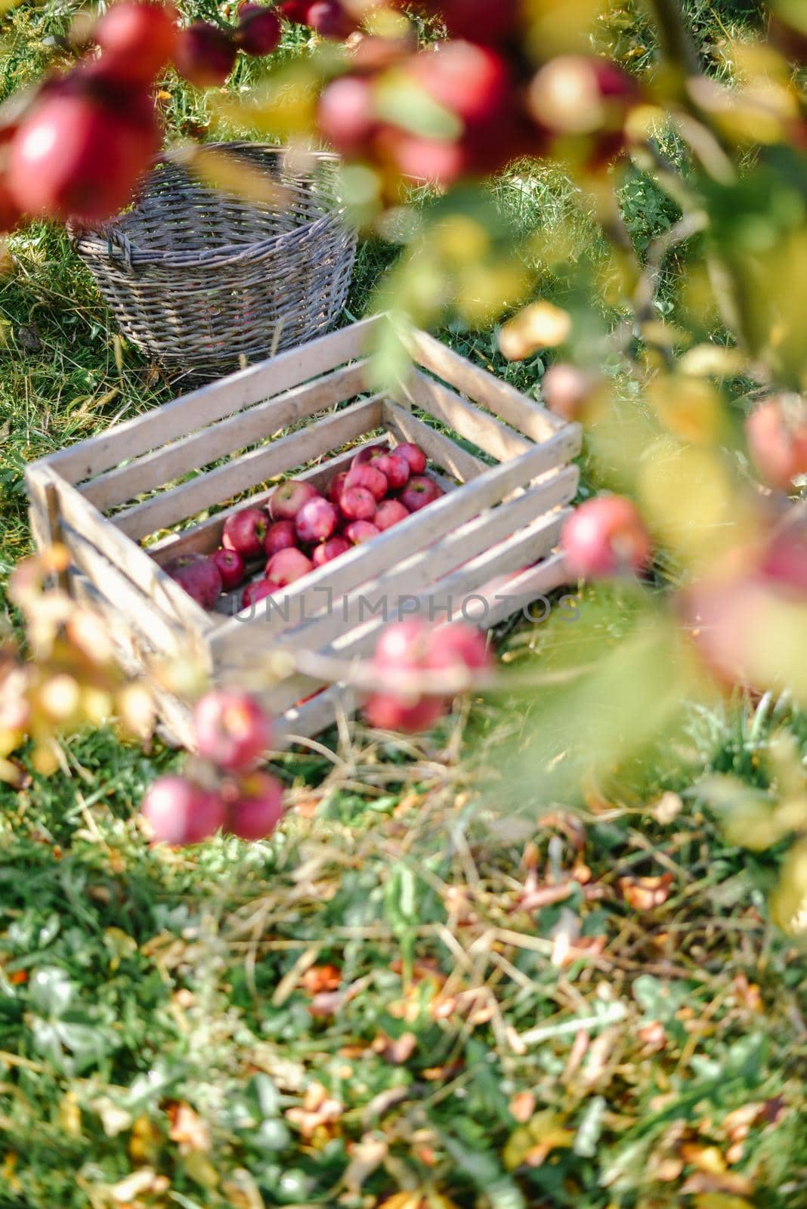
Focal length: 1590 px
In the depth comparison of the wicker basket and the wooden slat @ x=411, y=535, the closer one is the wooden slat.
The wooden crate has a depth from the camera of 2.20 m.
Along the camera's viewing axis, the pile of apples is 2.16 m out.
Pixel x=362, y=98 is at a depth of 1.03 m.
